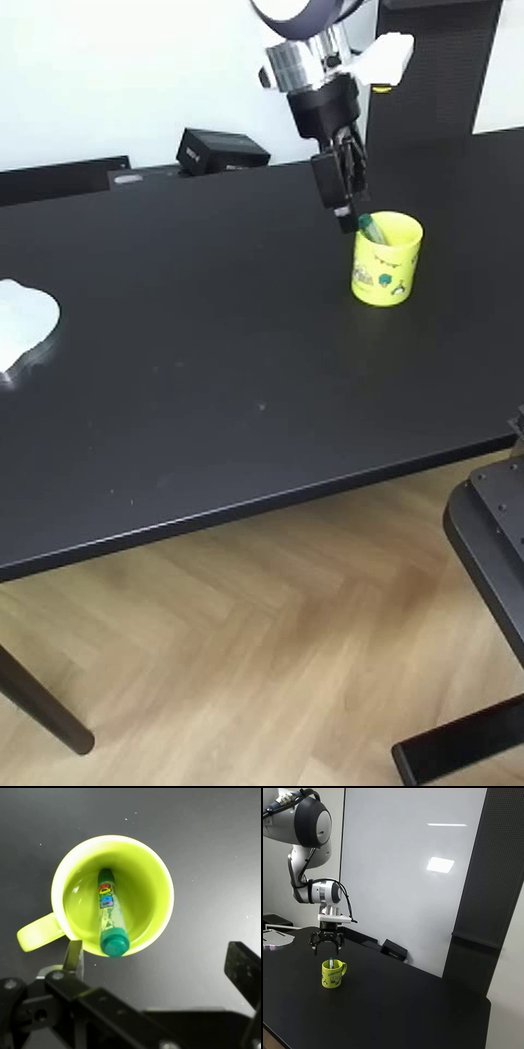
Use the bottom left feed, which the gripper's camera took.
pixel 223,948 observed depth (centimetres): 30.6
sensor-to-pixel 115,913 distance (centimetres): 18.8
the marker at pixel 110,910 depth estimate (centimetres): 19.2
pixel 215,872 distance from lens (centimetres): 30.9
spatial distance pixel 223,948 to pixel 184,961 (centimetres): 4.8
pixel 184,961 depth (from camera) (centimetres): 29.6
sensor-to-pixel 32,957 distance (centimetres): 26.1
